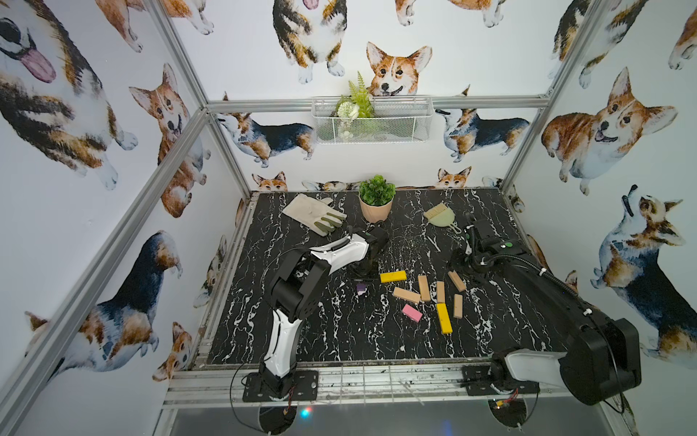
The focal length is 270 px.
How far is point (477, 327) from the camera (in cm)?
85.4
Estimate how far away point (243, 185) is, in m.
1.201
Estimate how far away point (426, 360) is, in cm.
80.7
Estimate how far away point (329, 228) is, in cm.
109.6
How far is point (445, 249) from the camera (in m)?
1.046
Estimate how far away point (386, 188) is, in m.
1.036
